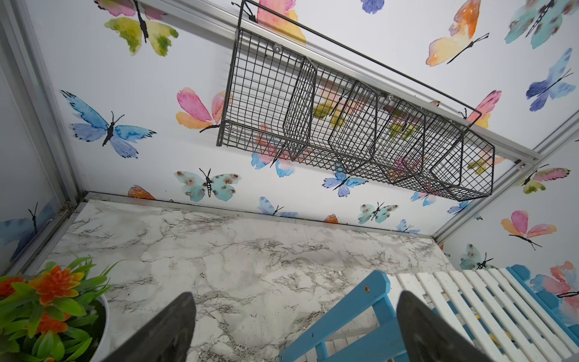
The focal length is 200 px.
**what is distance between pixel (278,181) and pixel (150,279)
I need it in centimetres. Roughly is fine.**
33 centimetres

**Camera-to-pixel (377,63) range in centimetres? Roughly is fine.**
37 centimetres

**Not the pixel distance, the real one: how far is pixel (377,63) from pixel (484,74) in centimetres? Roughly is fine.**
28 centimetres

**Need depth of pixel (484,74) from the camera. I need it in centimetres. Roughly is fine.**
45 centimetres

**What's the camera's distance to pixel (278,181) in centimetres? Roughly is fine.**
54 centimetres

**Estimate depth: pixel (412,105). I need it in centimetres. Roughly is fine.**
41 centimetres

